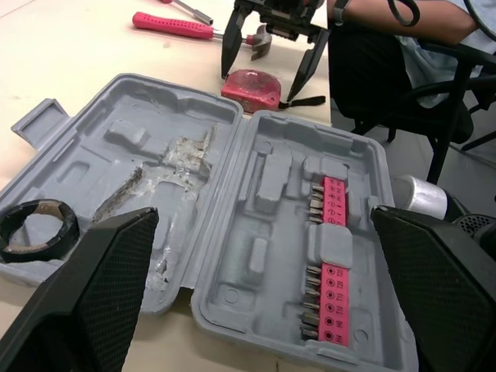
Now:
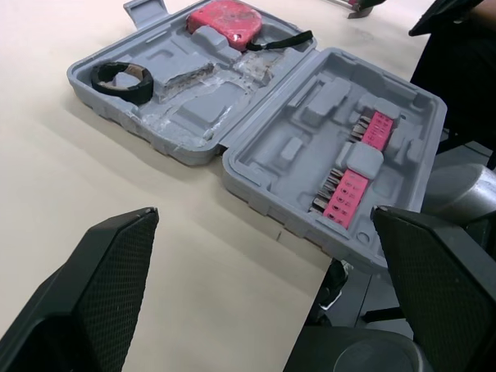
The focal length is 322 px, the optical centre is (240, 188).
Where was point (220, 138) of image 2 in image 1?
[180, 276]
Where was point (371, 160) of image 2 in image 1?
[342, 243]
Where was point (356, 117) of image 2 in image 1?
[307, 186]
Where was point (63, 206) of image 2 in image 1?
out of view
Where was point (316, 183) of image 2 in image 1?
[295, 286]
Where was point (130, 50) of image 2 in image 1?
[35, 180]
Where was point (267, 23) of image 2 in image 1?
[185, 97]
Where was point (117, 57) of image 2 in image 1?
[20, 197]
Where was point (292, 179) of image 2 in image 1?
[270, 294]
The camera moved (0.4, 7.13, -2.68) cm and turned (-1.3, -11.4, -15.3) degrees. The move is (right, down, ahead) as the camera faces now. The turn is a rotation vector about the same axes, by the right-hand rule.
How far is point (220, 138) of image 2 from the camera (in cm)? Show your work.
In image 1: (180, 276)
Lens distortion: small
Corrected for the turn = (180, 276) rotated by (1.3, 11.4, 15.3) degrees = (225, 256)
Shift in y = 256 - 138 = 118 px
Pixels from centre = 256 - 188 = 68 px
Depth = (focal length * move down - pixels from centre * move ahead) / shift = (322 * 7.13 - 68 * (-2.68)) / 118 = (2295.86 - (-182.24)) / 118 = 2478.1 / 118 = 21.0 cm
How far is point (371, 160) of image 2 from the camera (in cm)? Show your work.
In image 1: (342, 243)
Lens distortion: small
Corrected for the turn = (342, 243) rotated by (1.3, 11.4, 15.3) degrees = (397, 276)
Shift in y = 276 - 160 = 116 px
Pixels from centre = 276 - 188 = 88 px
Depth = (focal length * move down - pixels from centre * move ahead) / shift = (322 * 7.13 - 88 * (-2.68)) / 116 = (2295.86 - (-235.84)) / 116 = 2531.7 / 116 = 21.8 cm
